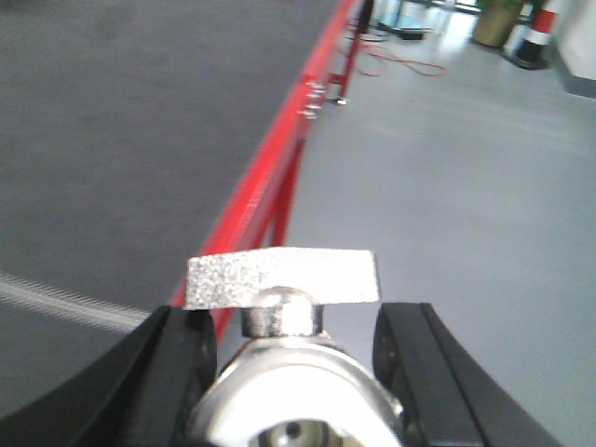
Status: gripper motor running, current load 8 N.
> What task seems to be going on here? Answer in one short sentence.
A gripper seems to be handling a metal valve next to a conveyor.
> What's the distance to the point at (589, 385) from the camera position? (Unit: cm) Format: JSON
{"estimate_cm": 133}
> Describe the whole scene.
Two dark gripper fingers at the bottom hold a shiny metal part with a flat, pale bar across its top. To the left is a wide dark surface with a red frame, which looks like a conveyor belt. A smooth grey floor fills the right side, with a red cable and a traffic cone in the background.
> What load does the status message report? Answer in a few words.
8 N
> Is the metal valve at (283, 279) out past 6 cm from the camera? Format: JSON
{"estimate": true}
> Pick the nearer of the point at (461, 131) and the conveyor at (140, 120). Format: JSON
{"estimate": "conveyor at (140, 120)"}
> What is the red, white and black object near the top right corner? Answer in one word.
Cone
> Guess how far the point at (163, 71) is from the lens. (Unit: cm) Format: JSON
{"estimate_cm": 86}
